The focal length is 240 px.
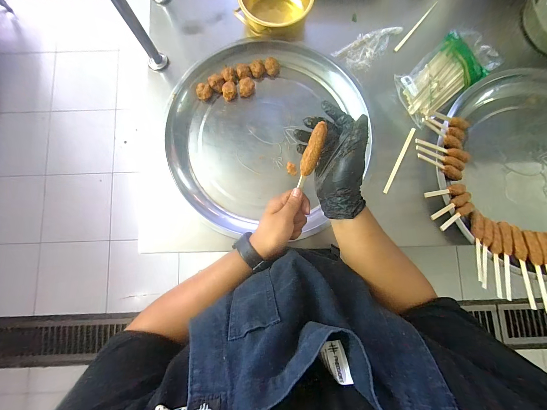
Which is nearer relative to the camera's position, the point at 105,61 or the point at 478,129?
the point at 478,129

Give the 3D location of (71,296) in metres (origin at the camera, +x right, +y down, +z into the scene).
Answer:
(-1.223, 0.554, 1.460)

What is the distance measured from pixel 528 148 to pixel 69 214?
2.077 metres

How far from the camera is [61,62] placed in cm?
156.0

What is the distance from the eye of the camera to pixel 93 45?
5.281 ft

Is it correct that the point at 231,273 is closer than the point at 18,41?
Yes

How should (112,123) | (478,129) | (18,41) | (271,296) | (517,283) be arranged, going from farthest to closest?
1. (18,41)
2. (112,123)
3. (478,129)
4. (517,283)
5. (271,296)

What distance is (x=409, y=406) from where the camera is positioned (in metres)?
0.172

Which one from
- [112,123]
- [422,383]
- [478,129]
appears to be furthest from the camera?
[112,123]

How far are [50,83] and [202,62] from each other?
1.637m

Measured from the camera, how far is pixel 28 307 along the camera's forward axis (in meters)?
1.418

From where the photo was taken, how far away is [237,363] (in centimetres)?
20.7

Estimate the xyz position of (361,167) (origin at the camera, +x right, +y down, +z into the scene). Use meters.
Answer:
(0.123, -0.053, 0.338)

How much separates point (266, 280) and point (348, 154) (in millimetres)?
200

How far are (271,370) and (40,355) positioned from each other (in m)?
2.098

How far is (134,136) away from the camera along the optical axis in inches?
59.93

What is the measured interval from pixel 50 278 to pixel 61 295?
0.124 meters

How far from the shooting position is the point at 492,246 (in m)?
0.526

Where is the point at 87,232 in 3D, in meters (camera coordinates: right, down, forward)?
(-1.135, 0.167, 1.468)

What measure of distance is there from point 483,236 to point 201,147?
2.178 ft

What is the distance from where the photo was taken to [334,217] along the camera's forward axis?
1.174 ft

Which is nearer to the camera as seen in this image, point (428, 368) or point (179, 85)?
point (428, 368)

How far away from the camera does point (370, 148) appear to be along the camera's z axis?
1.796ft
